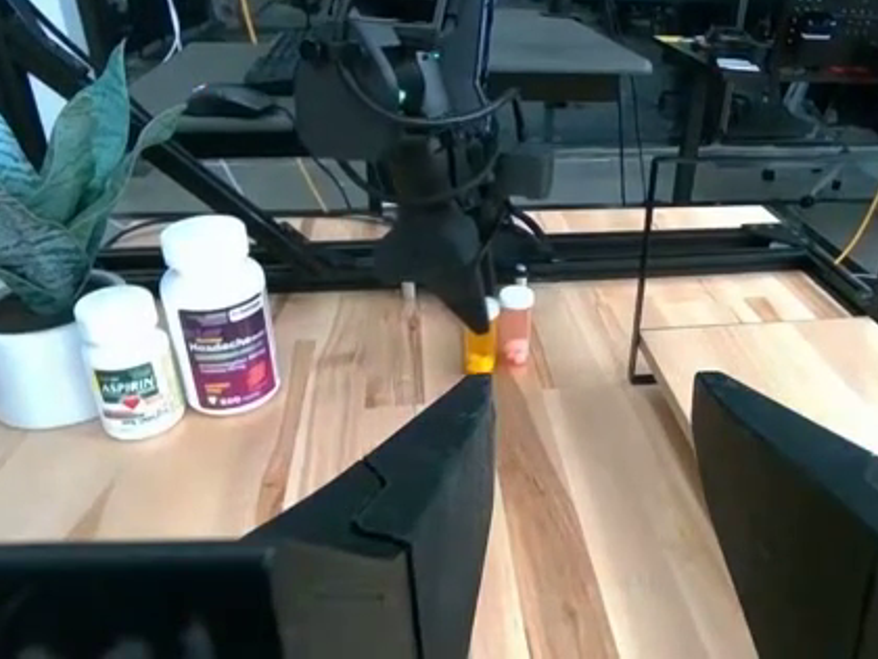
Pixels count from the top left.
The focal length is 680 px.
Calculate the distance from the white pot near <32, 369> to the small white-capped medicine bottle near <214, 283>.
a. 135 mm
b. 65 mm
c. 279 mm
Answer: a
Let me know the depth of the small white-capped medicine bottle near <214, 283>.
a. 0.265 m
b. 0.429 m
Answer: b
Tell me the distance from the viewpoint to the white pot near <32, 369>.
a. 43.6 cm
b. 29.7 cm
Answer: a
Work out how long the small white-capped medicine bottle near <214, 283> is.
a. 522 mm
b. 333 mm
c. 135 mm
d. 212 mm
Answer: c
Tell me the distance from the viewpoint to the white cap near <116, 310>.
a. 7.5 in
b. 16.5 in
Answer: b
